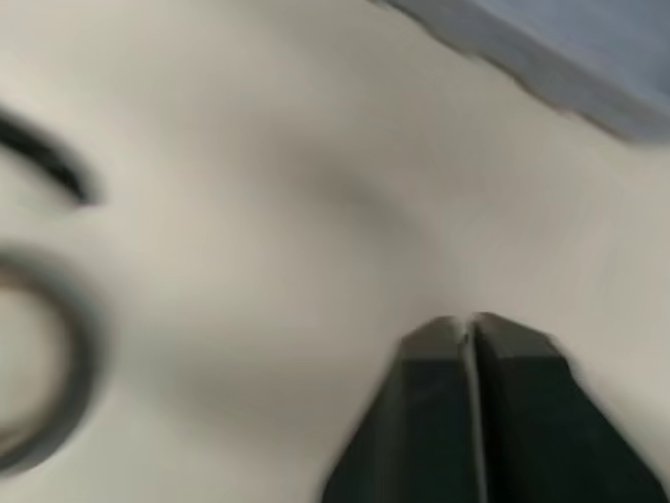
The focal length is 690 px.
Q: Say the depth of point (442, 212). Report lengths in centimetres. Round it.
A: 14 cm from the camera.
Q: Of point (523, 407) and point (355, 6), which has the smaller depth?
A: point (523, 407)
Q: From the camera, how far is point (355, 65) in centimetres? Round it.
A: Its depth is about 15 cm.
